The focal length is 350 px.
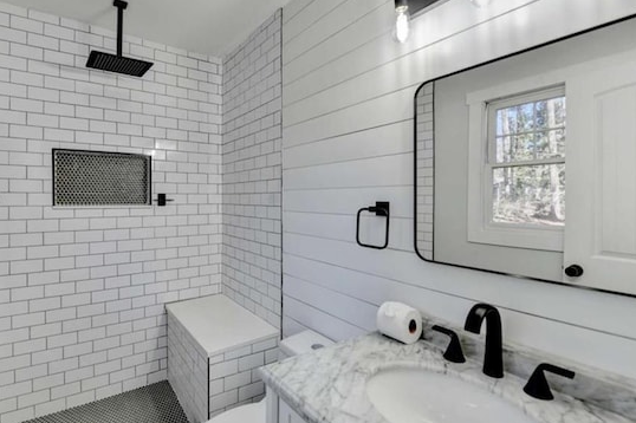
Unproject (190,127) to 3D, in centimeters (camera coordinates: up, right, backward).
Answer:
(70, -106, -280)

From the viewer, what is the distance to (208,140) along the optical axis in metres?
2.90

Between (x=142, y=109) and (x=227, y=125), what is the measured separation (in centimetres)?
66

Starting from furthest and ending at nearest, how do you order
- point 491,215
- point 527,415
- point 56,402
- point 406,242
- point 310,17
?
point 56,402 > point 310,17 > point 406,242 > point 491,215 > point 527,415

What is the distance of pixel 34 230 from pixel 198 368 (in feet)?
4.61

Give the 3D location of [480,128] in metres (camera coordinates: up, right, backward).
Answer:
(0.28, 0.54, -1.18)

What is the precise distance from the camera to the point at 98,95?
2.39 metres

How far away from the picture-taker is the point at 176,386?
2.51 meters

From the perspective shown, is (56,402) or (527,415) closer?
(527,415)

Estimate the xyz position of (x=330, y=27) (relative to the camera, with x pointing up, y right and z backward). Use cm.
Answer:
(96, 6, -178)

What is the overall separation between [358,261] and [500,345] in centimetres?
70

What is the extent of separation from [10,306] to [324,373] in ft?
7.44

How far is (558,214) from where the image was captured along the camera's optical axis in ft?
3.28

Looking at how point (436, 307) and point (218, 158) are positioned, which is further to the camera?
point (218, 158)

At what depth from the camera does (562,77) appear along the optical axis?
98 centimetres

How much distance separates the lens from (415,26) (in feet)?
4.49

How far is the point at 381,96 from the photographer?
1511 millimetres

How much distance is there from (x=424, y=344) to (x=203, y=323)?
62.5 inches

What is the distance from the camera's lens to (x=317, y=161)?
1.90 m

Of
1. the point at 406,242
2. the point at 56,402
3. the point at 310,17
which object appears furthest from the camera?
the point at 56,402

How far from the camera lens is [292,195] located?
211 cm

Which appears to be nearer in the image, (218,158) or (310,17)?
(310,17)

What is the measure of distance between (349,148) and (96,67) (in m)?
1.93
